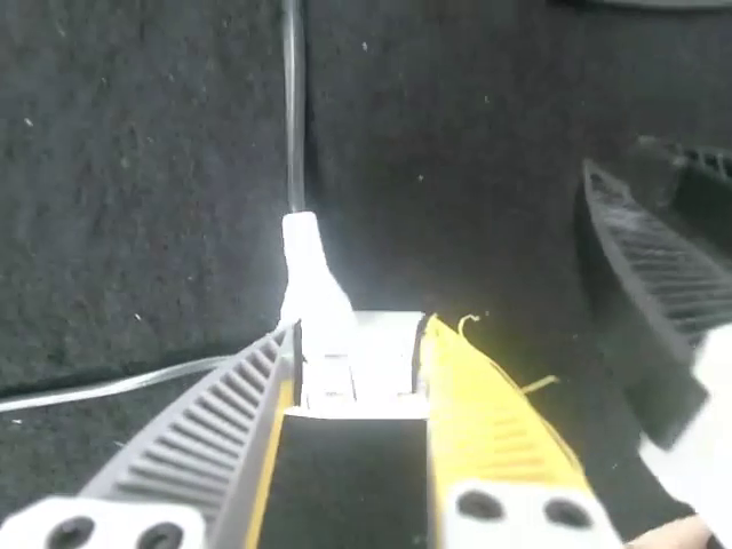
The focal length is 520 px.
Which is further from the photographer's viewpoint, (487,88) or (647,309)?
(487,88)

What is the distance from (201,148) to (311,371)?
2.95 inches

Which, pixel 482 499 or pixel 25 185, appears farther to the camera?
pixel 25 185

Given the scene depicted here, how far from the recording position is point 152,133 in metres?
0.15

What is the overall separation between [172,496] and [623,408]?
0.17 metres

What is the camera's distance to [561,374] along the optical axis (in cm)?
18.8

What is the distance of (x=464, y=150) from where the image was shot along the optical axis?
168mm

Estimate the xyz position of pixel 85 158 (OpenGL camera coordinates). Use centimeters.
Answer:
(-7.9, 3.2, -15.3)

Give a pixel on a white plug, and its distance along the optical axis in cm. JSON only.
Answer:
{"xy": [315, 276], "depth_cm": 14.3}

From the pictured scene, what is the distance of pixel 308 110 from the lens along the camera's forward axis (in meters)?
0.16

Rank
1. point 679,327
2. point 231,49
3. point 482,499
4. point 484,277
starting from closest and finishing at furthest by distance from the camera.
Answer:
point 482,499 < point 679,327 < point 231,49 < point 484,277

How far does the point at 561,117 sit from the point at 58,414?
0.19 meters

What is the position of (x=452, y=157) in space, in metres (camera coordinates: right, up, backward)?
(0.032, 0.035, -0.168)

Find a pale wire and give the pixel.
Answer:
[116,386]

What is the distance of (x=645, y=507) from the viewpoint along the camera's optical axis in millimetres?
205

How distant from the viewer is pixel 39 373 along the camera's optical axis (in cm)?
16.6

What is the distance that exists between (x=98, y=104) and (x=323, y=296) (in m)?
0.09

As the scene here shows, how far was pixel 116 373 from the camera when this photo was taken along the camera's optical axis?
170mm

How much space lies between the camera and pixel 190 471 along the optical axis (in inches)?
3.12
